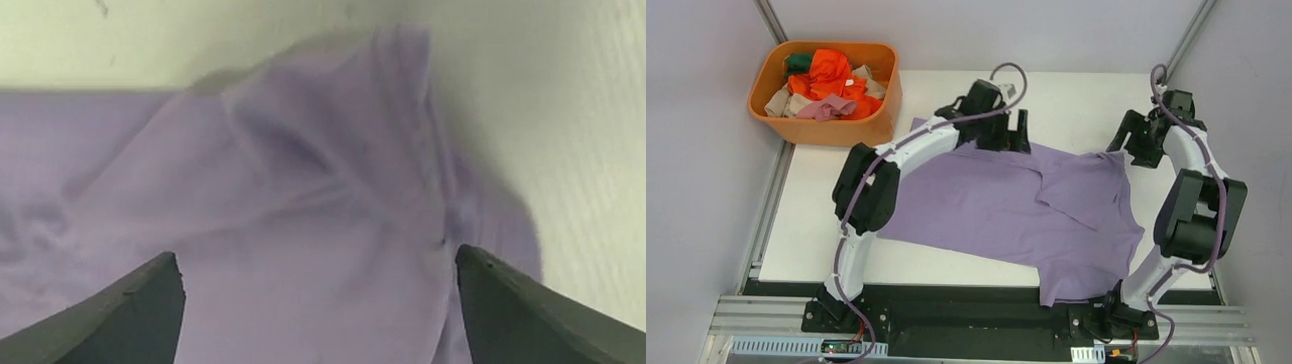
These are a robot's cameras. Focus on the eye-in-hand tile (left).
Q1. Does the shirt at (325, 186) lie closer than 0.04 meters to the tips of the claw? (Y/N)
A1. N.

